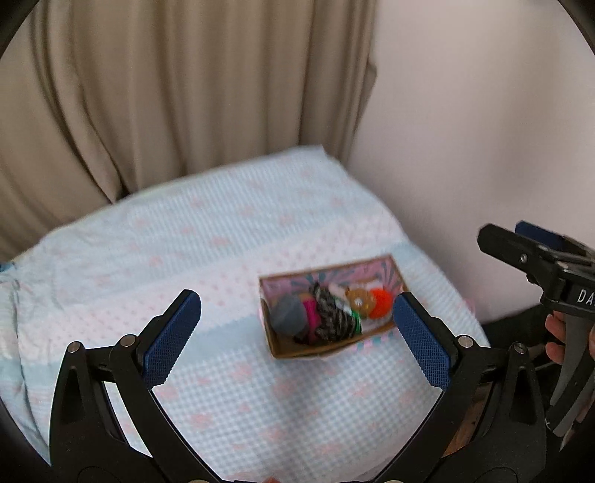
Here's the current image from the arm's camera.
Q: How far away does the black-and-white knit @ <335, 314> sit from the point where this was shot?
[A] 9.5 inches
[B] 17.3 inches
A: B
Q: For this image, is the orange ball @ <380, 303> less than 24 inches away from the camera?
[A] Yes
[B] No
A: A
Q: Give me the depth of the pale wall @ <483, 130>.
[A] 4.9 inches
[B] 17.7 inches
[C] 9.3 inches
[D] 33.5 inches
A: B
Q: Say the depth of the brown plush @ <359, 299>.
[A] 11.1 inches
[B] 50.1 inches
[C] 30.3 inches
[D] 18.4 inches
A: D
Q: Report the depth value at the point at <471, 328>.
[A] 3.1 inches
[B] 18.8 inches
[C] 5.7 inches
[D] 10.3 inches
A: B
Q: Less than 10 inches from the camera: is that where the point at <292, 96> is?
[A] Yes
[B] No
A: B
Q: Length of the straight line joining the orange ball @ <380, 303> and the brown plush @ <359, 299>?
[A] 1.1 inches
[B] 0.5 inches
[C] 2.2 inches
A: C
